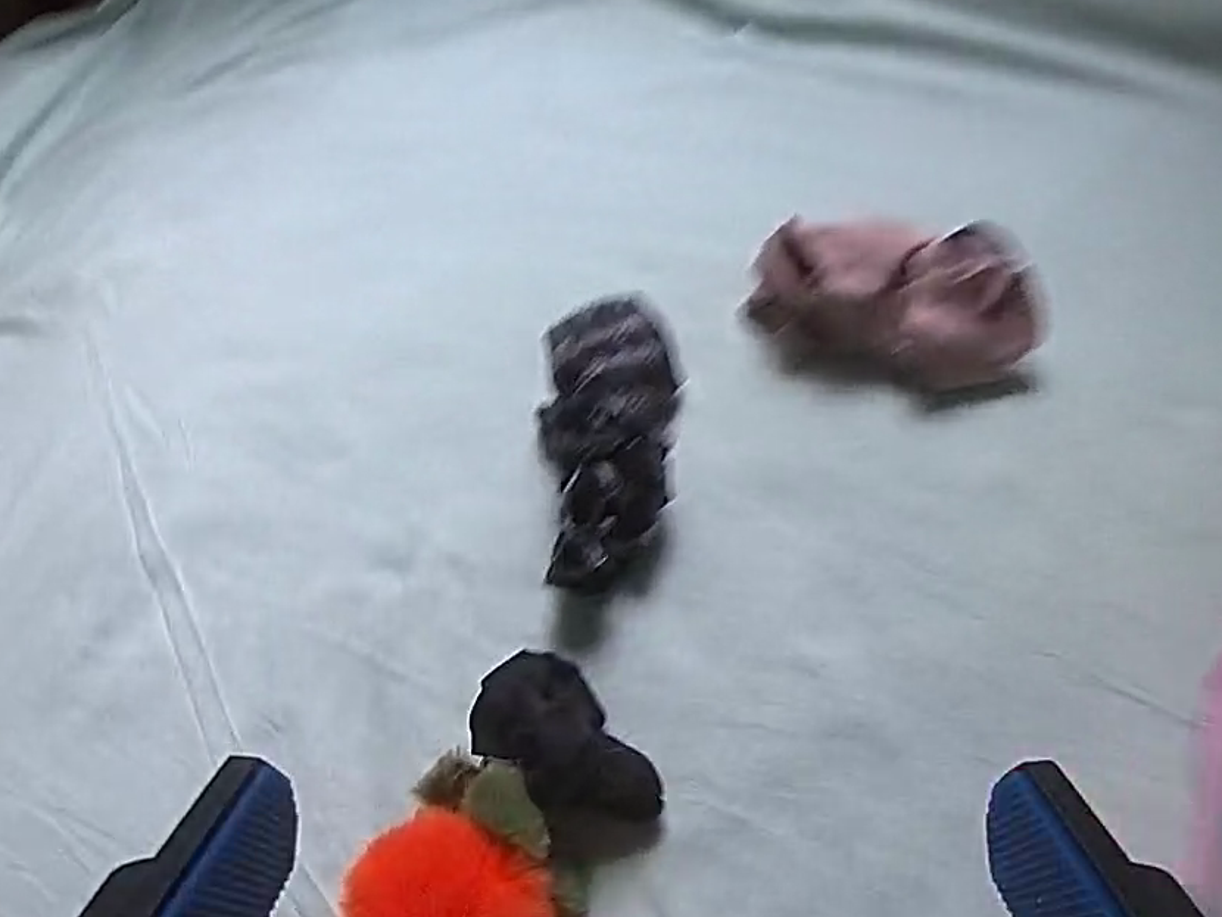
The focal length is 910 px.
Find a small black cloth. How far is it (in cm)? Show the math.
Pixel: (538, 717)
Opposite edges: (494, 669), (606, 813)
Apparent size = sqrt((606 - 494)^2 + (813 - 669)^2) = 182 px
Real size: about 6.2 cm
Distance = focal length * real size / apparent size = 910 * 6.2 / 182 = 31.0 cm
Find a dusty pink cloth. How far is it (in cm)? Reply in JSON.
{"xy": [945, 312], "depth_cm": 35.8}
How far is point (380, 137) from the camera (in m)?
0.563
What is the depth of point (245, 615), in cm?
39.4
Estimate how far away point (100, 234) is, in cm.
60.6
